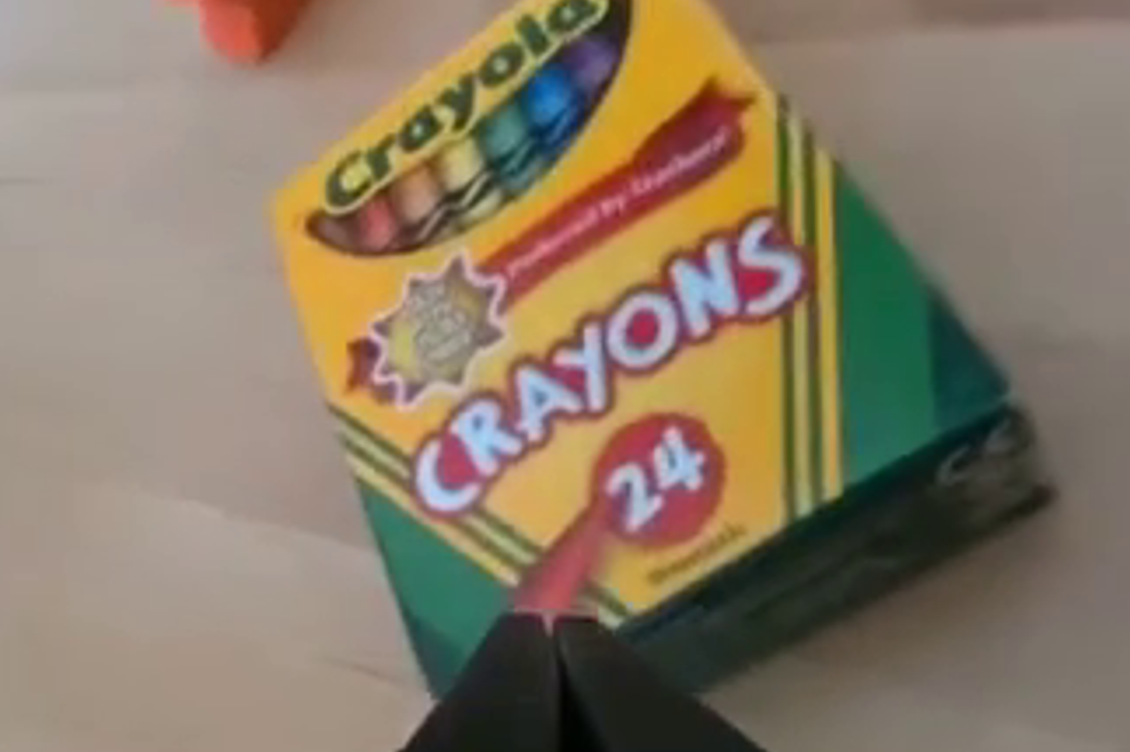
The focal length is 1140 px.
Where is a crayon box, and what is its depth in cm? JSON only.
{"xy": [680, 424], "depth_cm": 12.8}
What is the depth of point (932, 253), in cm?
15.1
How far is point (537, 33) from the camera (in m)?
0.16
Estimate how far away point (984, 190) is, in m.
0.15
